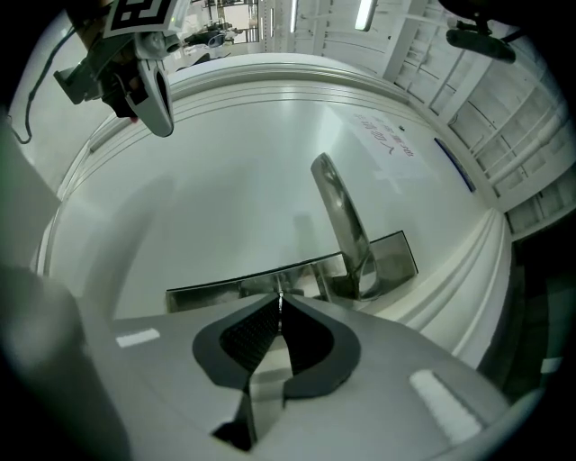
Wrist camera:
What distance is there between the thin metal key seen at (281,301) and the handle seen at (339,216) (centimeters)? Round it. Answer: 8
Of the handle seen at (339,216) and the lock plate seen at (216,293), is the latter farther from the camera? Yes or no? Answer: yes
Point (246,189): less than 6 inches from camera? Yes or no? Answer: no
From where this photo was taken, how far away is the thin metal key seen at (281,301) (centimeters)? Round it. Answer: 10
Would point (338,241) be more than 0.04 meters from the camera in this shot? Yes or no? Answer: yes
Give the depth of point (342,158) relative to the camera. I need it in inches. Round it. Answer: 9
